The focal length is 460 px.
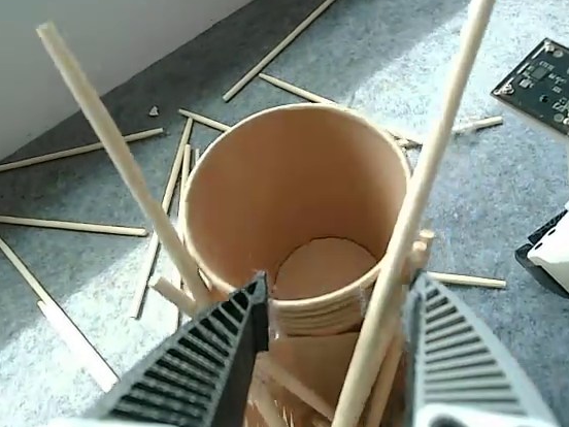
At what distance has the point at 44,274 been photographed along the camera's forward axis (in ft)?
1.240

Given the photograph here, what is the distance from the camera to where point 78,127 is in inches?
18.55

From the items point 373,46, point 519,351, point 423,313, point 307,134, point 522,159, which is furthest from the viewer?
point 373,46

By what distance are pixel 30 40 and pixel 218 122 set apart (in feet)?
0.587

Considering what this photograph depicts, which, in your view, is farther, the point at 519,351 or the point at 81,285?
the point at 81,285

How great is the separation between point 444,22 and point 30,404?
47.0 cm

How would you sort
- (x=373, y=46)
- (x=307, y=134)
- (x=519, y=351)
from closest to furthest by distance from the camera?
1. (x=307, y=134)
2. (x=519, y=351)
3. (x=373, y=46)

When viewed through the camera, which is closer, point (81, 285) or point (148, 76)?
point (81, 285)

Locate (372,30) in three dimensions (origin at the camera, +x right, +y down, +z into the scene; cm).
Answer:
(8.7, -18.1, 46.2)

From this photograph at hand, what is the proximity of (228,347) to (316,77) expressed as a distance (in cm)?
37.5

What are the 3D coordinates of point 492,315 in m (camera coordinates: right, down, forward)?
(0.130, 0.063, 0.289)

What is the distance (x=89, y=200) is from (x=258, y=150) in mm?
281

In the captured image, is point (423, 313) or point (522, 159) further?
point (522, 159)

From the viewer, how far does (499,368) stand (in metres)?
0.088

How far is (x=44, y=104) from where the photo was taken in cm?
46.3

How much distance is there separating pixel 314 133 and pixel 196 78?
0.332m

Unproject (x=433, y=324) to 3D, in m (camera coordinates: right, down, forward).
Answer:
(0.033, 0.025, 0.103)

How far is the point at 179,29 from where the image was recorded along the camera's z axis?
50.1 centimetres

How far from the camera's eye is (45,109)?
0.466 metres

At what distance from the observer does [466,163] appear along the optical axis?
35.4 centimetres

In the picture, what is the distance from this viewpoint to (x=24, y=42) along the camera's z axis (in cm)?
42.0

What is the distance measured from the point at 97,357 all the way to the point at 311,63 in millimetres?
318

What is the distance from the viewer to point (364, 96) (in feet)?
1.362
